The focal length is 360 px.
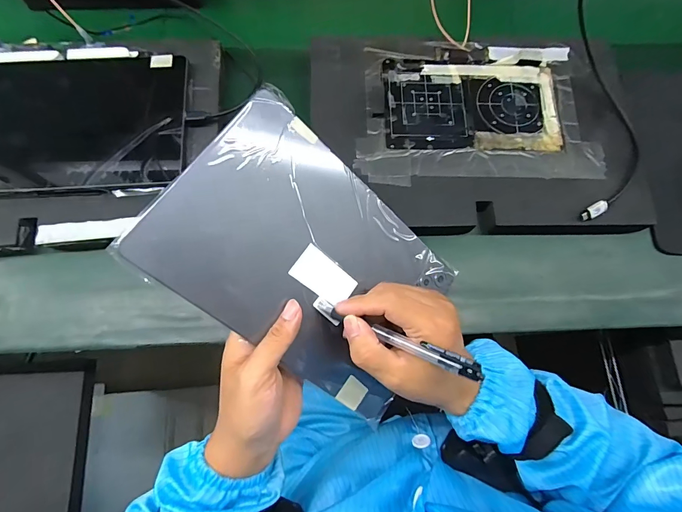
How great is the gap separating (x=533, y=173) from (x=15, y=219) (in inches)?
22.43

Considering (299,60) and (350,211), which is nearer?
(350,211)

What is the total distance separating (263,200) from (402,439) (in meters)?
0.289

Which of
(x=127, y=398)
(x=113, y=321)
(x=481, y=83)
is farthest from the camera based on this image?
(x=127, y=398)

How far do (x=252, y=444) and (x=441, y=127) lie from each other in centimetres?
38.3

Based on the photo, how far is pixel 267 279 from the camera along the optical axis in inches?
11.43

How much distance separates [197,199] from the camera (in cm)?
26.8

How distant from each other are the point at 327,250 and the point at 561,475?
284 mm

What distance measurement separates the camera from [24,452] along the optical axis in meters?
0.423

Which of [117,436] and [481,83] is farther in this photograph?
[117,436]

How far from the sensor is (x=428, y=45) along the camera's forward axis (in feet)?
1.506

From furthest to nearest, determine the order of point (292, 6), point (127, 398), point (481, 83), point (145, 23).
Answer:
point (292, 6) > point (127, 398) > point (145, 23) > point (481, 83)

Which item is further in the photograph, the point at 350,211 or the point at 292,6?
the point at 292,6

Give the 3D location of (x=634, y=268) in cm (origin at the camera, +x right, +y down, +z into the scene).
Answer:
(33.9, 1.5, 41.0)

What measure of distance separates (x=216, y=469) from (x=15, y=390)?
35.2 centimetres

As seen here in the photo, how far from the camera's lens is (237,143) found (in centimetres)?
28.0

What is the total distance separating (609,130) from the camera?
422mm

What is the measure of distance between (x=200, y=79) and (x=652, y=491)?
0.593m

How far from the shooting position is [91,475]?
0.460 m

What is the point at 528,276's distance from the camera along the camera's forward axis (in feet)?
1.290

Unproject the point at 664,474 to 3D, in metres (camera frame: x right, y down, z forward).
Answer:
(0.261, 0.176, 0.285)

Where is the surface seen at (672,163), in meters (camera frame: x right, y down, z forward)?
(0.440, -0.123, 0.474)

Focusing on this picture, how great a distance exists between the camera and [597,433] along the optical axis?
29.9cm
